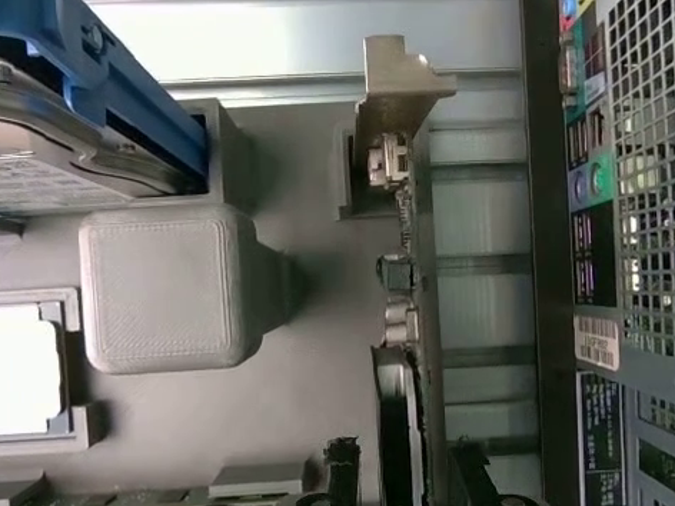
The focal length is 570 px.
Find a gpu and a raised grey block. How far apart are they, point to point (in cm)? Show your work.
Gpu: pixel (401, 318), depth ≈ 17.0 cm
Raised grey block: pixel (163, 290), depth ≈ 9.5 cm
Difference in the image plane ≈ 4.4 cm
Depth difference = 17.0 - 9.5 = 7.5 cm
Straight-line distance = √(difference in the image plane² + depth difference²) = √(4.4² + 7.5²) = 8.7 cm
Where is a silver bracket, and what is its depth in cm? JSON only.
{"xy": [398, 89], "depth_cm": 11.7}
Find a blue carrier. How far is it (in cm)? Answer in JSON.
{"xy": [55, 32], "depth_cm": 9.2}
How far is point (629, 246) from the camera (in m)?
0.181
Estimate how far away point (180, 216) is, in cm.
9.6
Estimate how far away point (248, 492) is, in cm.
21.4
